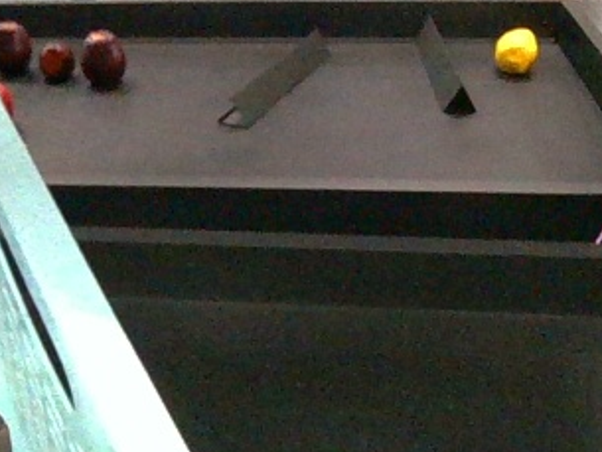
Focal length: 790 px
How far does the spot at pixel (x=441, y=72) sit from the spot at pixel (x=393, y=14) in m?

0.25

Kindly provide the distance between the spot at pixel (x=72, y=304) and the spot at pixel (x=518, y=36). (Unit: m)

1.21

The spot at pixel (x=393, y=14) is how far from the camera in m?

1.49

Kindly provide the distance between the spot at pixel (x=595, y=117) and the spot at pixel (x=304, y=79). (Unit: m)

0.46

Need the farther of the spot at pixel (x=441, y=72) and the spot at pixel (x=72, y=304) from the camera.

spot at pixel (x=441, y=72)

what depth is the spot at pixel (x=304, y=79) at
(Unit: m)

1.32

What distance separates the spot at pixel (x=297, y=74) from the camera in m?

1.31

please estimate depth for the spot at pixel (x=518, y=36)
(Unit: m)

1.32

